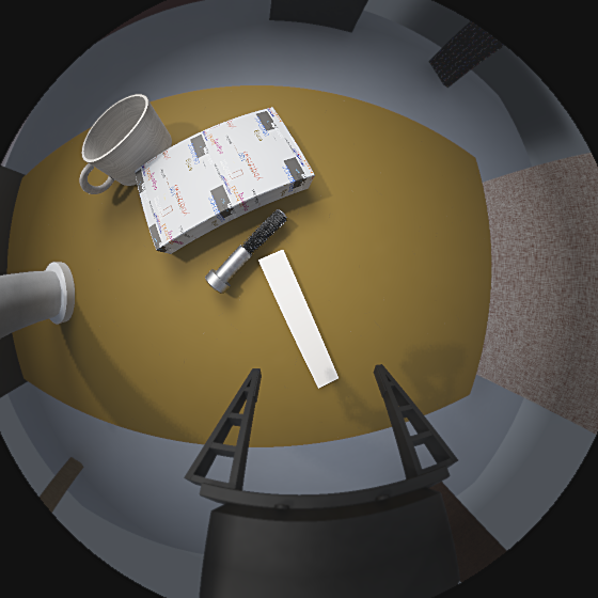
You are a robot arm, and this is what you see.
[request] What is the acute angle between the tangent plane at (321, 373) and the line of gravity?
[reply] Roughly 90 deg.
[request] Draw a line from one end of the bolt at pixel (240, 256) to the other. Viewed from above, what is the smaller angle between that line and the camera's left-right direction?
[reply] Roughly 46 deg.
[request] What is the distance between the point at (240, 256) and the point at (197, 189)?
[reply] Roughly 77 millimetres.
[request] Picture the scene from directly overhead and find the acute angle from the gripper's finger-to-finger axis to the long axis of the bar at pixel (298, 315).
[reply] Roughly 67 deg.
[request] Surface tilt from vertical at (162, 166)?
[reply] Roughly 90 deg.
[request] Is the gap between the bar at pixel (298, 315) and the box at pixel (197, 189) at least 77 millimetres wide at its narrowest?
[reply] No.
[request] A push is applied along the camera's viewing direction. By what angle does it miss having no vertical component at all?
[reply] Roughly 79 deg.
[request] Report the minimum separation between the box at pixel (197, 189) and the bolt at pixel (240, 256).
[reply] Roughly 13 millimetres.
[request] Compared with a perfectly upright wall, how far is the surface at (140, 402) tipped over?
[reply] Roughly 90 deg.
